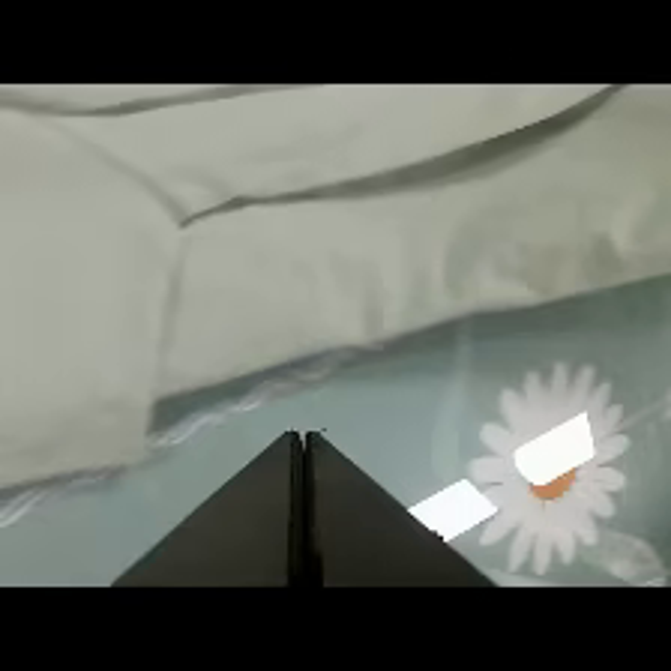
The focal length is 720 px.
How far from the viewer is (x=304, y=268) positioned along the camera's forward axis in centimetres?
32.2

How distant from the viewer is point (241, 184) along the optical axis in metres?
0.304

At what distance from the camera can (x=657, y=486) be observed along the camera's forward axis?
445 mm

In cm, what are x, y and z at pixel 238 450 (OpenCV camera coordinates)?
(-3.3, 4.5, 31.5)

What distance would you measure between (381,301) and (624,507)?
0.215 m

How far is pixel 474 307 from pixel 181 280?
0.509 ft

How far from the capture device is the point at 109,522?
0.955ft

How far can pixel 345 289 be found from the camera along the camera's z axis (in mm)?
332

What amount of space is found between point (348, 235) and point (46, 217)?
131mm

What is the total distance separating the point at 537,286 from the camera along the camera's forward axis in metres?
0.386

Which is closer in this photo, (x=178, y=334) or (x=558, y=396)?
(x=178, y=334)

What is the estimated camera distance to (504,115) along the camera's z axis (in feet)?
1.190

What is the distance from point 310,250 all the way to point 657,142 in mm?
231

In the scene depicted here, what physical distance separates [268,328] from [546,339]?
0.166 metres

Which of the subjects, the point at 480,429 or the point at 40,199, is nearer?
the point at 40,199

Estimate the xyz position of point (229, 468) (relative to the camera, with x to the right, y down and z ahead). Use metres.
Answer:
(-0.036, 0.053, 0.314)

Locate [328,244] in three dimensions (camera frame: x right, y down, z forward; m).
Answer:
(0.007, -0.047, 0.326)

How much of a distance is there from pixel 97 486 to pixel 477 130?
0.244 metres

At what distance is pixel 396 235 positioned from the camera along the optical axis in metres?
0.342

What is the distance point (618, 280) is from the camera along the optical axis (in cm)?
41.2
